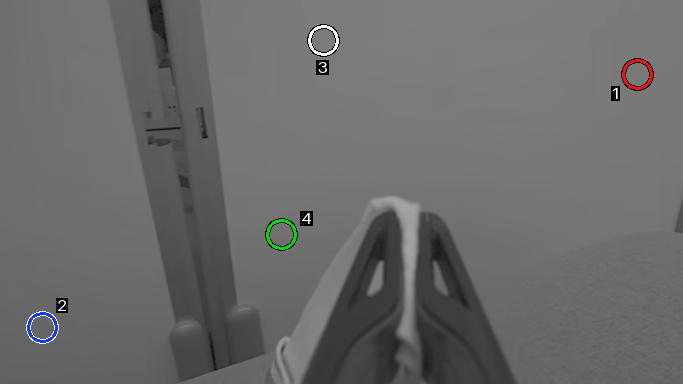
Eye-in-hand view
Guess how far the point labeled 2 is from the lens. 0.586m.
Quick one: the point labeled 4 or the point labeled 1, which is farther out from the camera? The point labeled 1.
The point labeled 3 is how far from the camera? 0.606m.
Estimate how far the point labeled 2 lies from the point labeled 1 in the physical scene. 0.937m.
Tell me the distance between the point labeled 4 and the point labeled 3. 0.244m.
